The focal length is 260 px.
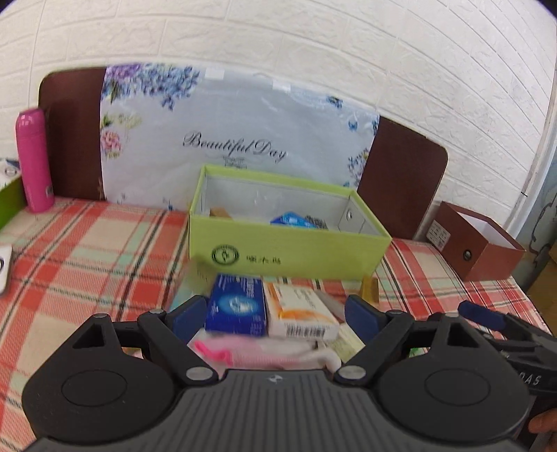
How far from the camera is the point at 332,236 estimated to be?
1.081ft

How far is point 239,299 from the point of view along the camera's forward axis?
26.3cm

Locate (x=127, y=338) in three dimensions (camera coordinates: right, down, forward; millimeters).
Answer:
(-54, 38, 79)

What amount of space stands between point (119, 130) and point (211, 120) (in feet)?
0.531

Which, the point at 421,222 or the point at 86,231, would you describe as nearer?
the point at 86,231

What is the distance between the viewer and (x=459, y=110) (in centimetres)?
42.5

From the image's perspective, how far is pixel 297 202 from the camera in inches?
18.50

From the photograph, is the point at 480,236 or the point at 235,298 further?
the point at 480,236

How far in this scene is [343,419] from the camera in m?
0.045

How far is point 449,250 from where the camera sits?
509mm

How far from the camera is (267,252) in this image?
0.332 m

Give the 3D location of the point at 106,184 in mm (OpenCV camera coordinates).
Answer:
(-315, -97, 405)

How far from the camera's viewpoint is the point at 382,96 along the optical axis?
406 mm

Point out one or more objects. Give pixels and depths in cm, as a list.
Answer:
- pale floral plastic-wrapped board (240, 139): 40.4 cm

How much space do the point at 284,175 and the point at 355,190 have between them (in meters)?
0.146

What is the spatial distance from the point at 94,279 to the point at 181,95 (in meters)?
0.299

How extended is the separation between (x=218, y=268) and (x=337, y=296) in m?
0.174

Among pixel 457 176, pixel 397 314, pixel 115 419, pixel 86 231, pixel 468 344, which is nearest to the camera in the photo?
pixel 115 419
